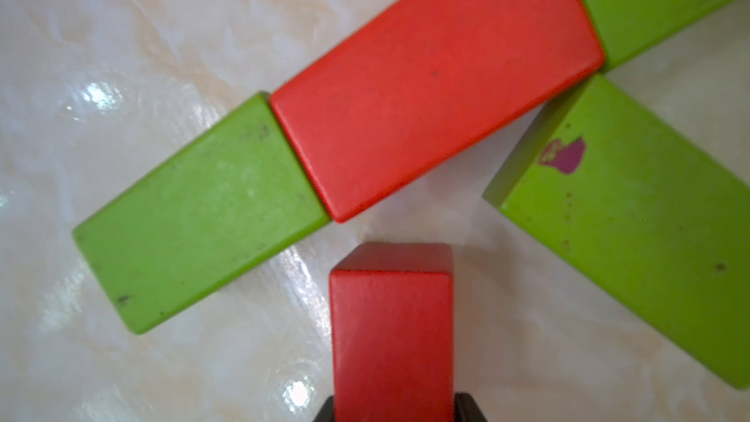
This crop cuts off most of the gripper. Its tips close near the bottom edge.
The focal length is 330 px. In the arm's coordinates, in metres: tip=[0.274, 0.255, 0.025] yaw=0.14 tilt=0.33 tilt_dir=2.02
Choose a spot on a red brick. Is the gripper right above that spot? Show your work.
Red brick: at (393, 351)
Spot straight below the gripper: (396, 415)
Offset right in the image ≈ 0.001 m
Offset up in the image ≈ 0.027 m
Image right, in the arm's axes = (cos(yaw), sin(yaw)) = (cos(0.14), sin(0.14)) = (0.990, 0.140)
Image up, in the arm's axes = (-sin(yaw), cos(yaw)) = (-0.140, 0.990)
Move = offset right × image right + offset up × image up = 0.001 × (0.990, 0.140) + 0.027 × (-0.140, 0.990) = (-0.003, 0.027) m
Goal = tip + move = (0.274, 0.255) + (-0.003, 0.027) = (0.271, 0.282) m
Distance to move = √((-0.003)² + 0.027²) = 0.027 m
Lined up (within 0.02 m)? 0.027 ≥ 0.02, so no
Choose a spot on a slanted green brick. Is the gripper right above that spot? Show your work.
Slanted green brick: at (672, 232)
Spot straight below the gripper: (396, 415)
Offset right in the image ≈ 0.055 m
Offset up in the image ≈ 0.055 m
Image right, in the arm's axes = (cos(yaw), sin(yaw)) = (cos(0.14), sin(0.14)) = (0.990, 0.140)
Image up, in the arm's axes = (-sin(yaw), cos(yaw)) = (-0.140, 0.990)
Move = offset right × image right + offset up × image up = 0.055 × (0.990, 0.140) + 0.055 × (-0.140, 0.990) = (0.047, 0.062) m
Goal = tip + move = (0.274, 0.255) + (0.047, 0.062) = (0.321, 0.317) m
Distance to move = √(0.047² + 0.062²) = 0.078 m
Lined up (within 0.02 m)? 0.078 ≥ 0.02, so no
